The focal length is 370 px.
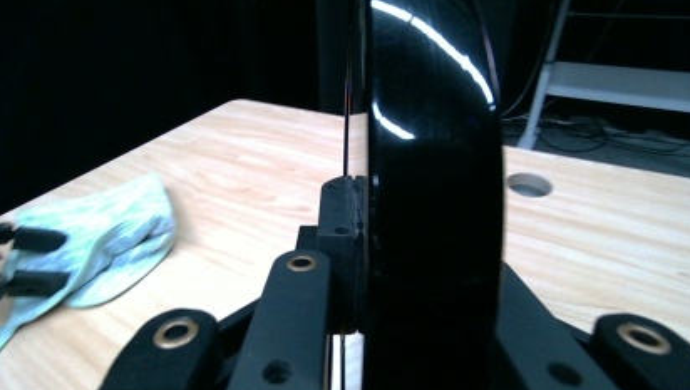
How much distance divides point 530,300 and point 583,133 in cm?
207.6

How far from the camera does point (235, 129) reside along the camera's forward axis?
0.598 meters

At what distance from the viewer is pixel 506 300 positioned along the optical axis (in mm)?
67

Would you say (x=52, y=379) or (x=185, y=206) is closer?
(x=52, y=379)

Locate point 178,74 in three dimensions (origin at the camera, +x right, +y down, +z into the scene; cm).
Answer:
(-56.7, -41.0, 122.7)

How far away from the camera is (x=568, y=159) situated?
46.4 centimetres

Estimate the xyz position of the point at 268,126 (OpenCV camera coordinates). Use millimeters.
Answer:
(-126, -114, 602)

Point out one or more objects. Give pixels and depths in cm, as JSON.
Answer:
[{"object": "towel", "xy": [104, 238], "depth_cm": 33.4}, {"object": "plate", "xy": [431, 163], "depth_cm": 5.3}]

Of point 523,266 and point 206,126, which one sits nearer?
point 523,266

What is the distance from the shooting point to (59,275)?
0.314 meters

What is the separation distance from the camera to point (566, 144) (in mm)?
1706

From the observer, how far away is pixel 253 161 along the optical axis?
50.9 centimetres

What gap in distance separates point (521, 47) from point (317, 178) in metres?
1.436

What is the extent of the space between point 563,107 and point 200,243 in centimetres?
202.3

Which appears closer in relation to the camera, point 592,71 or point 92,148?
point 92,148

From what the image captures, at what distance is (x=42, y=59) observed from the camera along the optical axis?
2.884 ft

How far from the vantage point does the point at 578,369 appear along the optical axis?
0.051 m

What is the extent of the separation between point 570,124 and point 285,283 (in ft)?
7.091
